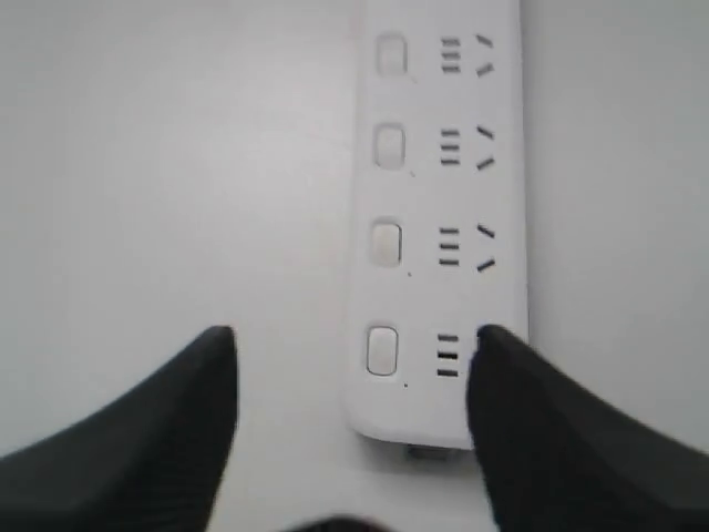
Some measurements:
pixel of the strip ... (443,222)
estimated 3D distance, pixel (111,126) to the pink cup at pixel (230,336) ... not found
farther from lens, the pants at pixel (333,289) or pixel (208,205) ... no pants in this image
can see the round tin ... nope
